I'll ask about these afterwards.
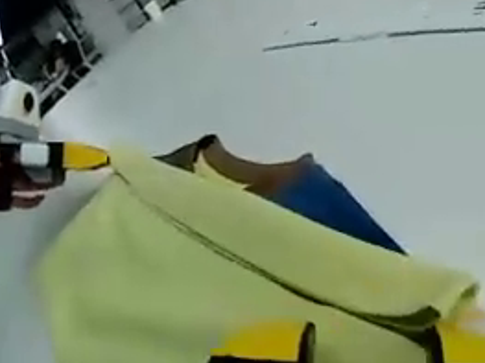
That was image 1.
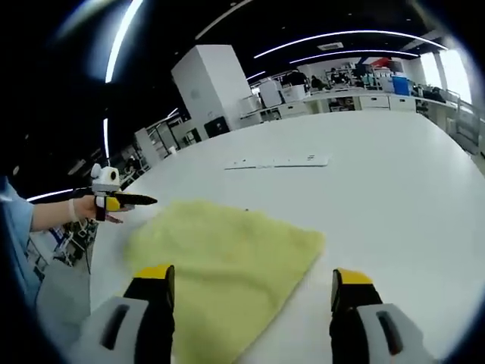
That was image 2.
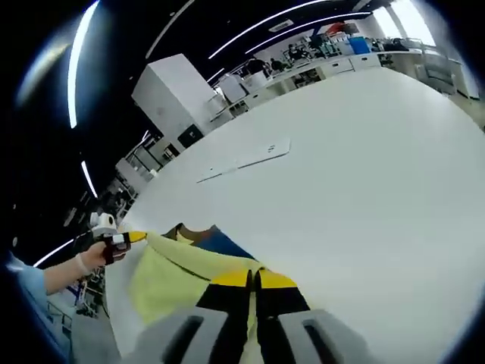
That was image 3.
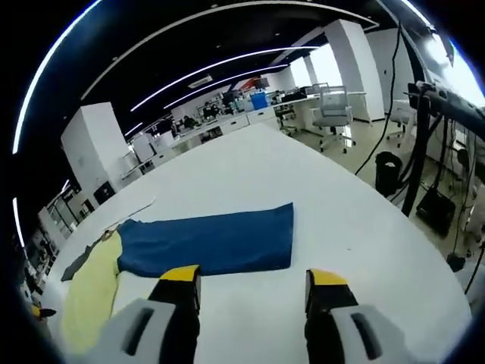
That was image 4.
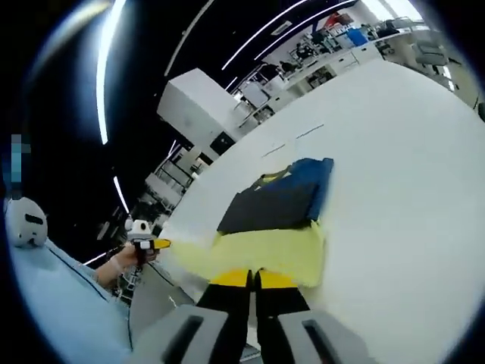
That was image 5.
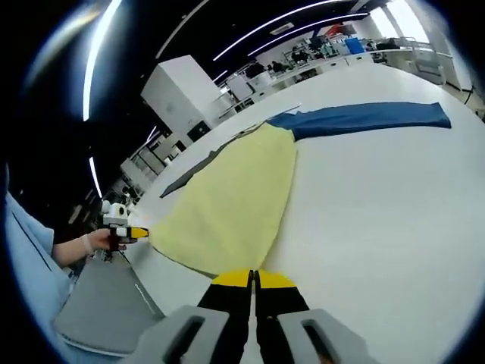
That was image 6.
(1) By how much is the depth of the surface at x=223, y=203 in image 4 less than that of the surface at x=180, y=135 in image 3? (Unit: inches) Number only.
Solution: 87
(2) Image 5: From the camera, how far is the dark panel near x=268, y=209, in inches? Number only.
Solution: 14
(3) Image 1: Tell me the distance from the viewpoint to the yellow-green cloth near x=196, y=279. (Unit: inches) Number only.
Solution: 8
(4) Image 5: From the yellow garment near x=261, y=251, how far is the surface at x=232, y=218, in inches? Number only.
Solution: 7
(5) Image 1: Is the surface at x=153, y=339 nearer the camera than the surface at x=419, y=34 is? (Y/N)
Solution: Y.
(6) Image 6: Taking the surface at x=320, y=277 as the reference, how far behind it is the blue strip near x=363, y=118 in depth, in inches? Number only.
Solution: 4
